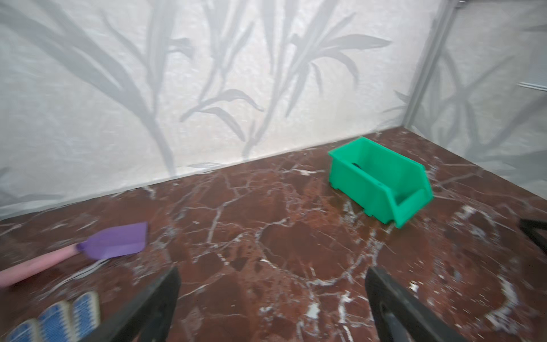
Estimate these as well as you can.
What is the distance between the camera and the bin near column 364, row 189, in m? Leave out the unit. 0.379
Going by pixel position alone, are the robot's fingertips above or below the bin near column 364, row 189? below
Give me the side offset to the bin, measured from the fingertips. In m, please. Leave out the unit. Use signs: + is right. +0.185
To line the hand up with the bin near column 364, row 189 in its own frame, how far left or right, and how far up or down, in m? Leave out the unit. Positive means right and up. (+0.185, -0.116)
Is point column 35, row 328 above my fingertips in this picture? no
